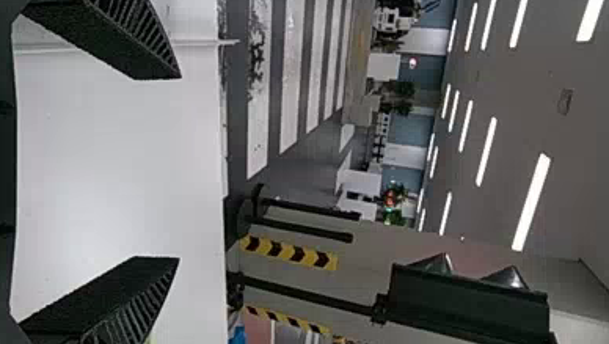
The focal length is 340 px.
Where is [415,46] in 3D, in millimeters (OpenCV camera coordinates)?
(4561, -5196, 13975)

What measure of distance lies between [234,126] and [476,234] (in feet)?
16.346

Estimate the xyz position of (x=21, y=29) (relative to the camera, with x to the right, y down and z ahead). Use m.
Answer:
(-0.258, -0.130, 0.303)

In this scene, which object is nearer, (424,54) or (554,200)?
(554,200)

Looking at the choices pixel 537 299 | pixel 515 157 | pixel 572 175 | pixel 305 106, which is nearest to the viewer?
pixel 537 299

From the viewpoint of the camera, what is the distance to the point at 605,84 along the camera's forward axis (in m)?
2.838

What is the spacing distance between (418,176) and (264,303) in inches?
537.41

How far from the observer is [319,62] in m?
4.267

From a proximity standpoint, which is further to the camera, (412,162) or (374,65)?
(412,162)

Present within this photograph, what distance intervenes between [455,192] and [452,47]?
6.979 m

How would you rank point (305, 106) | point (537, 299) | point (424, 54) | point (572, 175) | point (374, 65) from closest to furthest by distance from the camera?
point (537, 299), point (572, 175), point (305, 106), point (374, 65), point (424, 54)

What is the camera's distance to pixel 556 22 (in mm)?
3988

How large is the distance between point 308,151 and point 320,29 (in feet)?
5.009

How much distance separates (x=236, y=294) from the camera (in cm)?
274.3

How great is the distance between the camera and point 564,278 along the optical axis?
2.527 meters

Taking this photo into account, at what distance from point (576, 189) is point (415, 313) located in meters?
2.341

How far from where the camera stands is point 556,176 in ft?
11.102

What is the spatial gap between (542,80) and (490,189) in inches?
77.24

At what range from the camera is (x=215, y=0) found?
1.936 ft

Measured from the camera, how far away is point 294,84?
3.454 m

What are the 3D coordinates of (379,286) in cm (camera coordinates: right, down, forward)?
(54.7, 84.3, 251.4)

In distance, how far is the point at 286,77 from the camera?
322.1 cm

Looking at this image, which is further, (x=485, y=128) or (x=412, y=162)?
(x=412, y=162)
